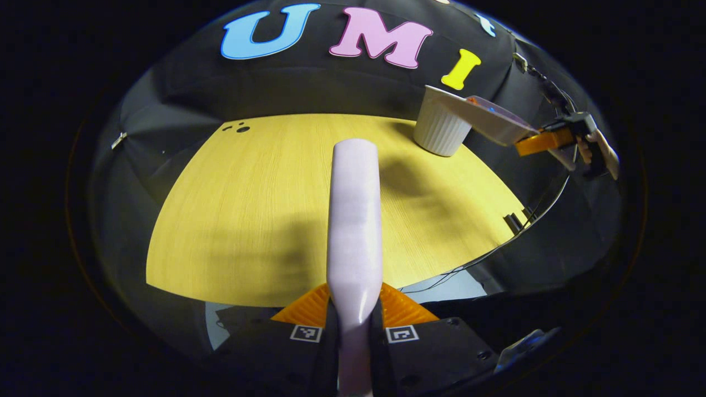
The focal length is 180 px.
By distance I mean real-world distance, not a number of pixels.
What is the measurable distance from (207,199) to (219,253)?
16.3 cm

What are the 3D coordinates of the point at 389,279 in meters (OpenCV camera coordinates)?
(0.059, 0.147, 0.254)

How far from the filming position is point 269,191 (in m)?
0.346

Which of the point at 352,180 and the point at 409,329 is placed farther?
the point at 352,180

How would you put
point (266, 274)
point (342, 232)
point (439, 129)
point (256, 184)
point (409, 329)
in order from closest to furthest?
point (409, 329) < point (342, 232) < point (266, 274) < point (256, 184) < point (439, 129)

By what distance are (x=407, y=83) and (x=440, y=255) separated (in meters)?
0.734

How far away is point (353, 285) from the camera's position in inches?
3.88

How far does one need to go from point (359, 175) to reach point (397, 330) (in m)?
0.119

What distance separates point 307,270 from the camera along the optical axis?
0.245 m

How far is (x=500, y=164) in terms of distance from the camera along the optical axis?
616 millimetres

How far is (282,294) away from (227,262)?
113 mm

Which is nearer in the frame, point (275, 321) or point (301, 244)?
point (275, 321)

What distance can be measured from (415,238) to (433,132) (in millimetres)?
417

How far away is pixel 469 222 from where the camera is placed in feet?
1.209

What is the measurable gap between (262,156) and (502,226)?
0.717m

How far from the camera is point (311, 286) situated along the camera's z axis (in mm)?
227

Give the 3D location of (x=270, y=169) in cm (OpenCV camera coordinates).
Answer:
(-20.2, -8.1, 39.5)

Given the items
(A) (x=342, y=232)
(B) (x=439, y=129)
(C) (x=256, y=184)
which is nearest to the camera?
(A) (x=342, y=232)

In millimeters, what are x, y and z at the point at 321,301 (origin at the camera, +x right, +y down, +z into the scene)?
(-22, 81, 102)

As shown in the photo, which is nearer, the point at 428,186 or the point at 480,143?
the point at 428,186

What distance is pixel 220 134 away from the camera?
512mm

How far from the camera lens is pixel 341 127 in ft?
1.995

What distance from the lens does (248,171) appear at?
38.1 cm
